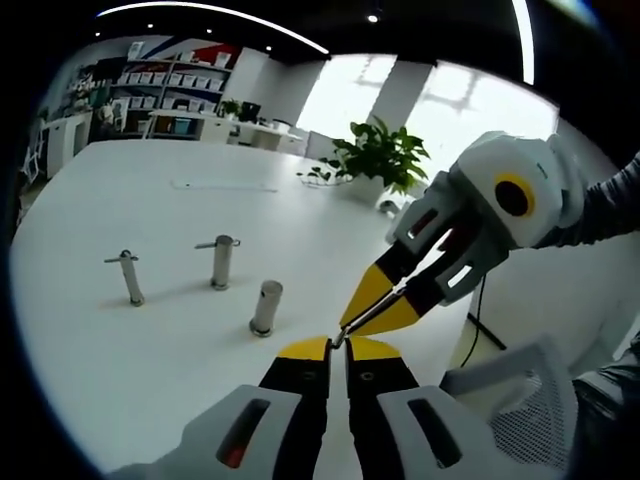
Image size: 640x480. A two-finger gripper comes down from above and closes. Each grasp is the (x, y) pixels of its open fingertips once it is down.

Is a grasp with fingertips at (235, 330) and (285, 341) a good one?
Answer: No

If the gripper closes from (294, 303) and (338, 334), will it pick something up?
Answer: No

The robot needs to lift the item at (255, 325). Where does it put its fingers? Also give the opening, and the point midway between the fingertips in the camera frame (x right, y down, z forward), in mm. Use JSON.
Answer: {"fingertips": [[245, 302], [287, 315]], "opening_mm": 42, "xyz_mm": [-64, 62, 190]}

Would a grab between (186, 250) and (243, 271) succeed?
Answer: Yes

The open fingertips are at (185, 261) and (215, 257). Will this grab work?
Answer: No

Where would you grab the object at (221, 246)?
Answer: [[206, 249], [244, 272]]

